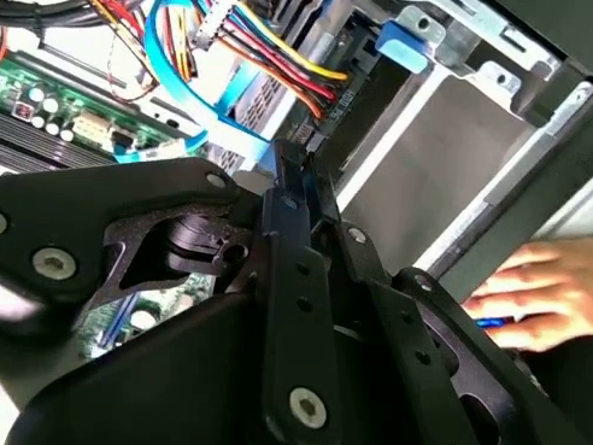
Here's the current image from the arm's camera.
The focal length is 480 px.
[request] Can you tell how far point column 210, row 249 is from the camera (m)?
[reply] Estimated at 0.111 m.
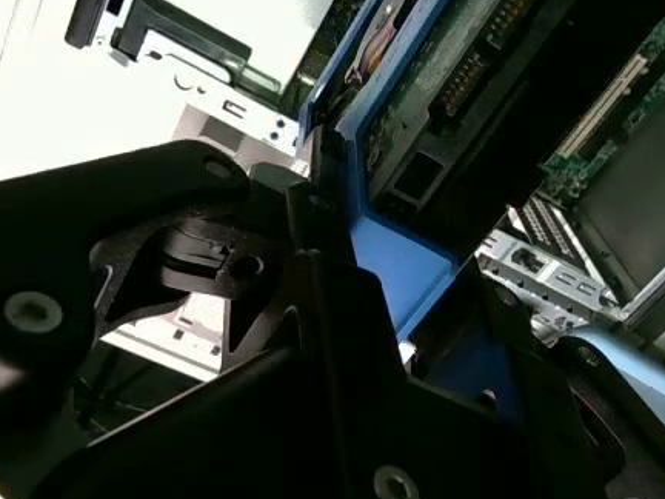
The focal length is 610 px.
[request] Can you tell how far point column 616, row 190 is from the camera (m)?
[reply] Estimated at 0.444 m.
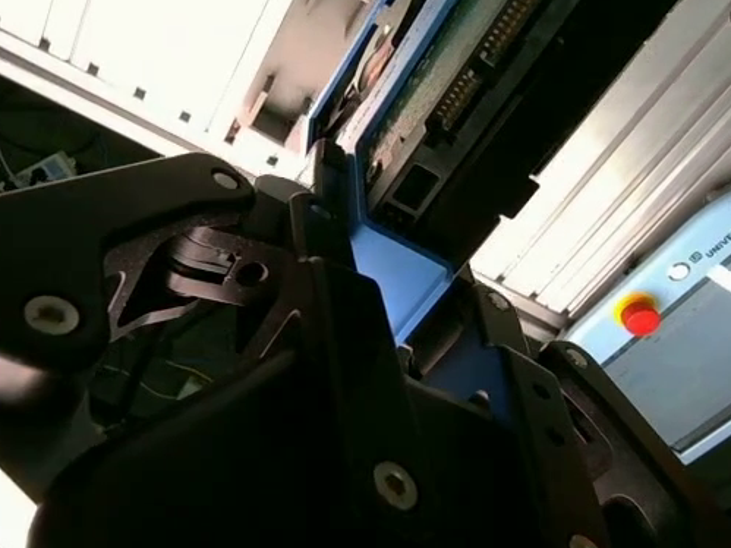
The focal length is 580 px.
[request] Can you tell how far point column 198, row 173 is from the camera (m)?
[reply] Estimated at 0.105 m.
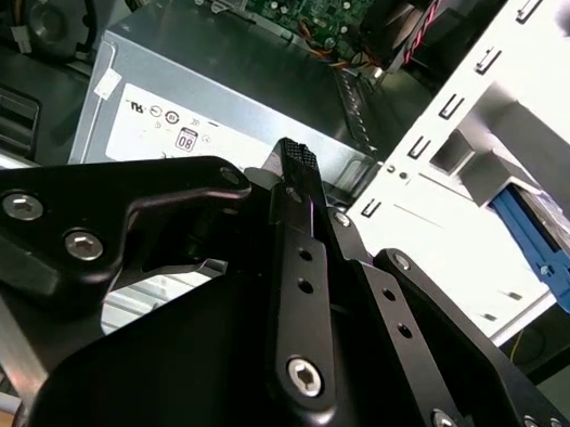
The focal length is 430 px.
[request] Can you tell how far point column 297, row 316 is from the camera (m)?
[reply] Estimated at 0.076 m.
